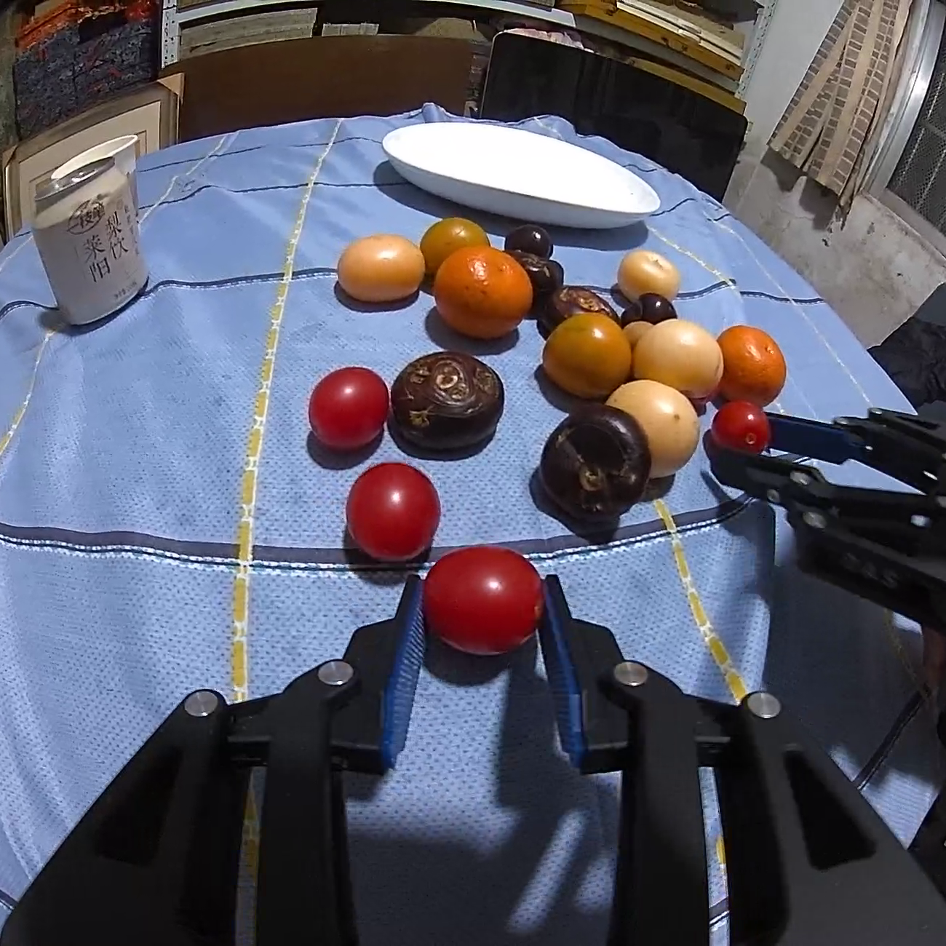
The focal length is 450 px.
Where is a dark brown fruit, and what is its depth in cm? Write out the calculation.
Location: (444, 399)
Edge pixels: (391, 401), (503, 401)
Size in the image = 503 - 391 = 112 px
Real size: about 4.2 cm
Depth = focal length * real size / size in the image = 450 * 4.2 / 112 = 16.9 cm
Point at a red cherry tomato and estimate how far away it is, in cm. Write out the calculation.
Location: (485, 592)
Edge pixels: (423, 600), (542, 600)
Size in the image = 542 - 423 = 119 px
Real size: about 3.0 cm
Depth = focal length * real size / size in the image = 450 * 3.0 / 119 = 11.3 cm
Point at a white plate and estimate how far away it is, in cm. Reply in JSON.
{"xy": [509, 172], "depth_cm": 36.9}
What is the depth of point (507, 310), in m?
0.190
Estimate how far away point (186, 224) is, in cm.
24.7
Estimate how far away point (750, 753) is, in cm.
5.2
